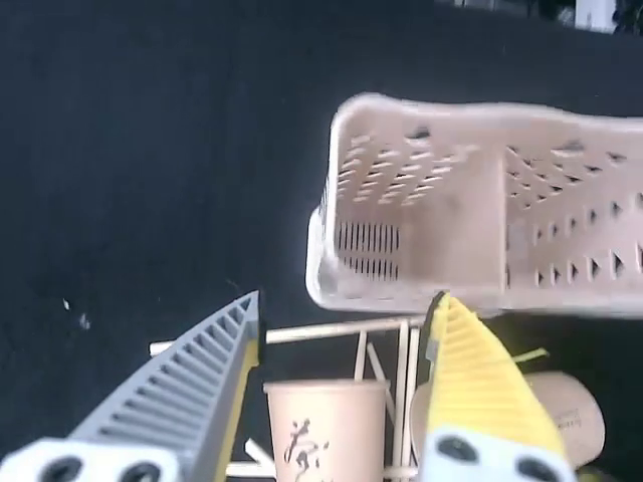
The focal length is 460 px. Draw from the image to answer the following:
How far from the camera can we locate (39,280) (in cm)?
30.4

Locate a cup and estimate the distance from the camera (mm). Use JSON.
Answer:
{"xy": [328, 427], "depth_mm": 227}

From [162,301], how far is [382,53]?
0.245 m

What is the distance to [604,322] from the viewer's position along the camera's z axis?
0.325 meters

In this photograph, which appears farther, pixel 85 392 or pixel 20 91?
pixel 20 91

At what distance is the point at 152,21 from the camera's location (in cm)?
34.7

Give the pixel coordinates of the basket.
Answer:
[452,211]

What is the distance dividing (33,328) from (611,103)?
44.6cm

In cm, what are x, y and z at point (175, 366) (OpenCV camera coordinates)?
(-2.8, 2.7, 9.6)

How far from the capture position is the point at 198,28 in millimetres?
349

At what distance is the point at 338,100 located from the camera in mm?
342

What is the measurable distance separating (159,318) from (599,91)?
0.368 metres

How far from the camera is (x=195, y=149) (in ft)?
1.080

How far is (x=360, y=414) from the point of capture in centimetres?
23.2

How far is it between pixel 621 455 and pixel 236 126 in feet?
1.156

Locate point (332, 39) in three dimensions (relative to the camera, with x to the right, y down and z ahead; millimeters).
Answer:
(17, -151, 354)

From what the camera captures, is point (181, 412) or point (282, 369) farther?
point (282, 369)

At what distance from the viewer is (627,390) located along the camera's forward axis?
1.042 ft
